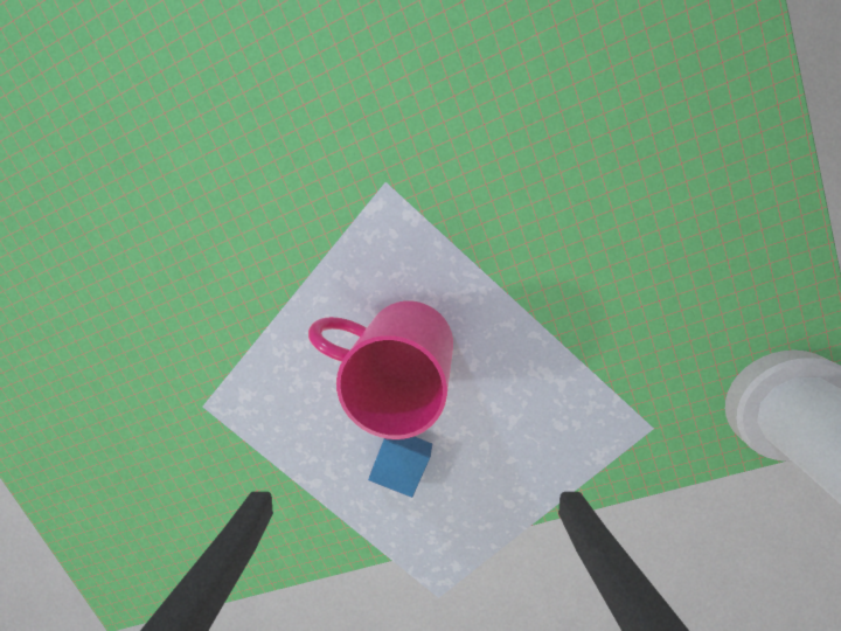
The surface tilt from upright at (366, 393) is 0°.
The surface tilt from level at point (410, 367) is 0°.
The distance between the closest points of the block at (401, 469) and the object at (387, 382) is 0.047 m.
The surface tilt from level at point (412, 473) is 0°.
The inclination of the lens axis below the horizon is 73°.
